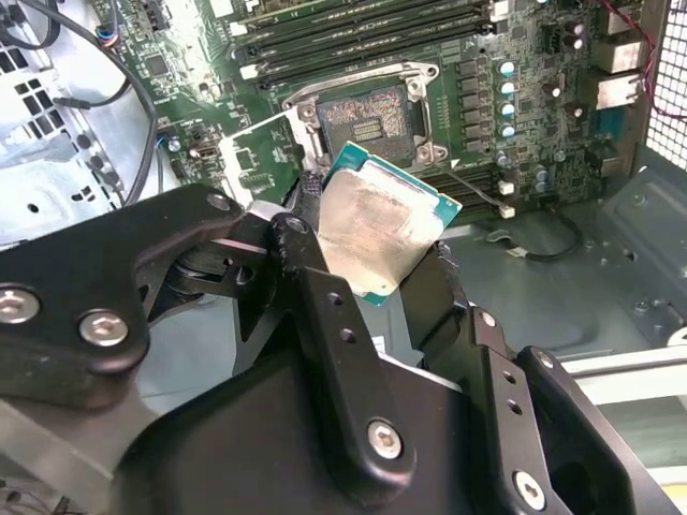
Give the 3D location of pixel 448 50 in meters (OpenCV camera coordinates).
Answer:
(0.066, -0.126, 0.260)

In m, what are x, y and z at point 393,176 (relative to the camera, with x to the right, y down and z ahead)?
(0.016, -0.025, 0.135)

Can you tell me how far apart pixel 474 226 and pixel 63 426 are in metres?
0.312

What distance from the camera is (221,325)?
0.307m

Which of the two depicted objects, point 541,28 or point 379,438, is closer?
point 379,438

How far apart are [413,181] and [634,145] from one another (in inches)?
8.18

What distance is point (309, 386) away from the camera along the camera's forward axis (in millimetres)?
72

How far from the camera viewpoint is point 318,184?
140mm

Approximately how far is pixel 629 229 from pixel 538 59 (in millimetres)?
117

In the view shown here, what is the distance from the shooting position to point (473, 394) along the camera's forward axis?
9.0cm

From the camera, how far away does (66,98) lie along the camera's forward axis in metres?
0.287

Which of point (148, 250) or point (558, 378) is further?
point (558, 378)

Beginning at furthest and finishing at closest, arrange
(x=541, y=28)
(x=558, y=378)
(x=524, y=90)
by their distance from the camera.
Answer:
(x=524, y=90) → (x=541, y=28) → (x=558, y=378)

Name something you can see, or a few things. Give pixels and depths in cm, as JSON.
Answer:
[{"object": "silvery plate", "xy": [378, 227], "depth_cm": 14.3}]

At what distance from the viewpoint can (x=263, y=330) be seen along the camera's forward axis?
9.7 cm

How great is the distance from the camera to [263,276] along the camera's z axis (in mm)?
109

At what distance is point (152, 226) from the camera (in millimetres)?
84

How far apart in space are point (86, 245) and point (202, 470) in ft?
0.141
